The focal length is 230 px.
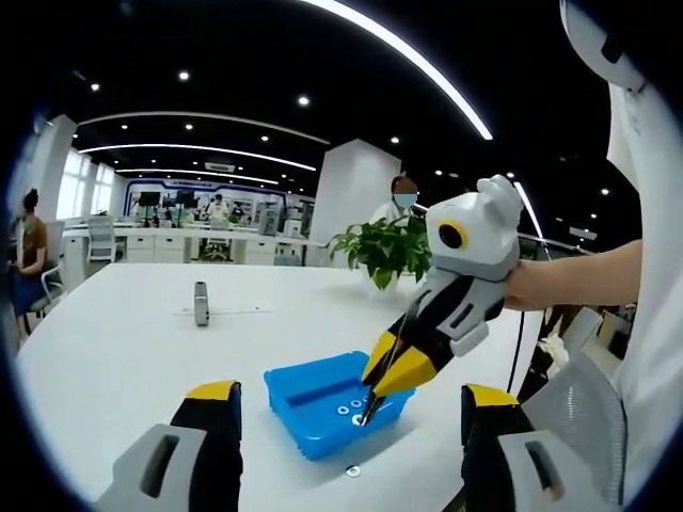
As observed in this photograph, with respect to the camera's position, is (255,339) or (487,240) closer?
(487,240)

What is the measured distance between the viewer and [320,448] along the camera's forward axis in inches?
6.88

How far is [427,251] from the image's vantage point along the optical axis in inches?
30.21

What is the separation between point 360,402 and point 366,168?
324.7cm

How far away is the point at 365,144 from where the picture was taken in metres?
2.917

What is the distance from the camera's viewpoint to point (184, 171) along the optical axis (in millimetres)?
3913

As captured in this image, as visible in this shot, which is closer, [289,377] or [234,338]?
[289,377]

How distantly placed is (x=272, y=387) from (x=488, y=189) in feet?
0.945

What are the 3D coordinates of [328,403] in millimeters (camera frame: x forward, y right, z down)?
(276, -36, 179)

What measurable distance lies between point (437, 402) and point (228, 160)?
5.812 metres

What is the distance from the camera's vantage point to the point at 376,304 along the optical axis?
0.780 m

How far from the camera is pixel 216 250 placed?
13.739 ft

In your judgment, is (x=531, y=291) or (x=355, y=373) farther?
(x=355, y=373)

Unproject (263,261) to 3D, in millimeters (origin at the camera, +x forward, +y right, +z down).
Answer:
(2621, -1122, -163)

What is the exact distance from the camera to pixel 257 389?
274 millimetres

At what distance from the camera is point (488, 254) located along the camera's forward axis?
0.474ft

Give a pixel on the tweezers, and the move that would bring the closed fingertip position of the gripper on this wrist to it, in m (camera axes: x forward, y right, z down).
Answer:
[370, 400], offset (0.041, 0.010, 0.039)

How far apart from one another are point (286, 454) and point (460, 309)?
23.0cm
